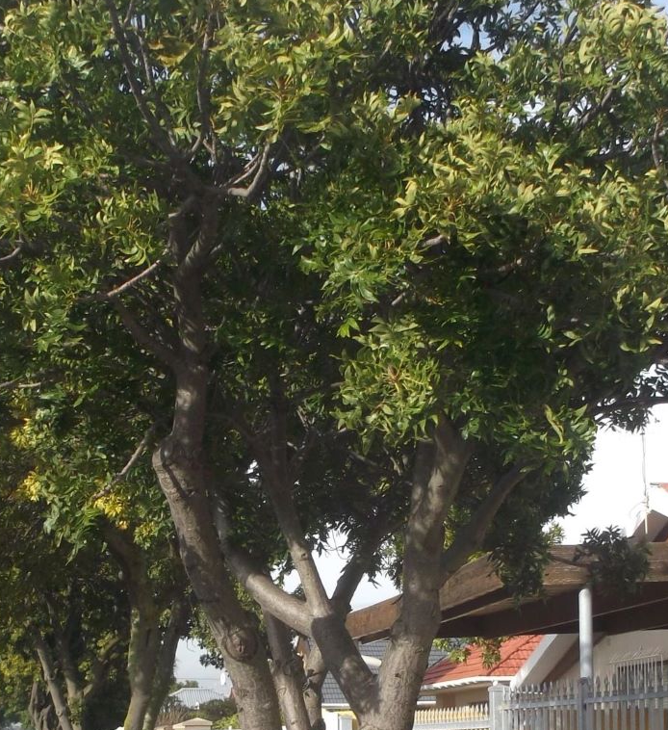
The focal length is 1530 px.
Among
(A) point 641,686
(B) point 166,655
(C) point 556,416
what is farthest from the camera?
(B) point 166,655

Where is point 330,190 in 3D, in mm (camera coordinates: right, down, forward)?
(-13, -766, 6824)

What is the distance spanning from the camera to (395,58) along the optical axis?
25.0 feet

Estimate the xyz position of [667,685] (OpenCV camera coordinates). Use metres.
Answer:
(1.65, 1.58, 7.43)

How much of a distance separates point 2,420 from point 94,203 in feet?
10.6

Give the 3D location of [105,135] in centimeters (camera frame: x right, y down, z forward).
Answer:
(-100, -100, 687)

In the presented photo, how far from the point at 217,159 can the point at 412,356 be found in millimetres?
1446

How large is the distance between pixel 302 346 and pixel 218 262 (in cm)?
60

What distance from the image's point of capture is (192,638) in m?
27.7

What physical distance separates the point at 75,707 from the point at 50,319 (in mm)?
27466

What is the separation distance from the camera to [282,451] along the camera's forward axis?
8169mm

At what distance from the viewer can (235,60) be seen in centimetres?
665

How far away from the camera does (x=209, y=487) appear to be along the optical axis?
8.32 meters

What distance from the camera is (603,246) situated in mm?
6458

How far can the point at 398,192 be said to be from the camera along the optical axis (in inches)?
271

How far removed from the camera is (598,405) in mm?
7884

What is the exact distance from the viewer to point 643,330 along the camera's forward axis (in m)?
6.61

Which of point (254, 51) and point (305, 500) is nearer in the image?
point (254, 51)

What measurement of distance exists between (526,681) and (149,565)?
5.09 m

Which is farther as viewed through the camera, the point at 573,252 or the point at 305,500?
the point at 305,500

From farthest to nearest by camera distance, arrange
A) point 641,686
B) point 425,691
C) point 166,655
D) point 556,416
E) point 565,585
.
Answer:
point 166,655
point 425,691
point 565,585
point 641,686
point 556,416

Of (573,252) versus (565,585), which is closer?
(573,252)

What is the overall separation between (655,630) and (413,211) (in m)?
9.72
